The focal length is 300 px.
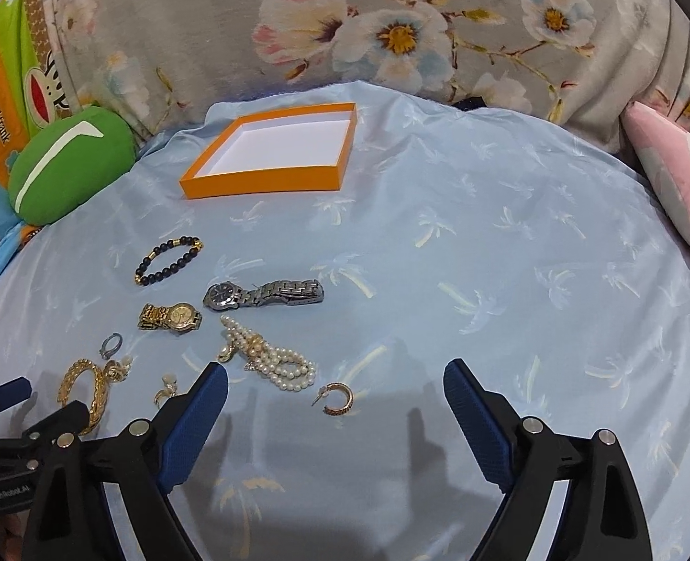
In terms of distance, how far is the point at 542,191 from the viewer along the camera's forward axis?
0.303m

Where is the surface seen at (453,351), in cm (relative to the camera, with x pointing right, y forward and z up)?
(6.4, 16.4, -4.2)

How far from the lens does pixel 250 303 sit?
0.647ft

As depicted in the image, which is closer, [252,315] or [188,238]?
[252,315]

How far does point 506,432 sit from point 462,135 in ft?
1.414

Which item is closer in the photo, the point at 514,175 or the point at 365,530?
the point at 365,530

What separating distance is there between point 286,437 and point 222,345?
2.99 inches

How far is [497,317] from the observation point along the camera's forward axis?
17.8 cm

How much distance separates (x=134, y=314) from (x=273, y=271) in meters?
0.125

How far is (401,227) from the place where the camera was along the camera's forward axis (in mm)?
255

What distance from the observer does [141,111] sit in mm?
478

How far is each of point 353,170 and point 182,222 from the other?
210 mm

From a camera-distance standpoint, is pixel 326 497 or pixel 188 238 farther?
pixel 188 238

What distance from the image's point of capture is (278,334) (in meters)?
0.181

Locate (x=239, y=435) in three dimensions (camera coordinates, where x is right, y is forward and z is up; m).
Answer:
(-0.055, 0.133, -0.081)

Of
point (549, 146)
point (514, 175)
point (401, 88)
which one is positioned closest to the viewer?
point (514, 175)

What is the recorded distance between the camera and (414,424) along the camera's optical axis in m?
0.135

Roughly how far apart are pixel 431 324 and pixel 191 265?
20.2 cm

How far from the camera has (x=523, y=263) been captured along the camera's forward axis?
0.700 feet

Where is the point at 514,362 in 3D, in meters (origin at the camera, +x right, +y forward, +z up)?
(0.102, 0.153, -0.049)

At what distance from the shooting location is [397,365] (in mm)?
160

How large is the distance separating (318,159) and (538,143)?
366mm

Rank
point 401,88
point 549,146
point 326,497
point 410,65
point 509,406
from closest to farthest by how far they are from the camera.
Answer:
point 509,406 → point 326,497 → point 549,146 → point 410,65 → point 401,88
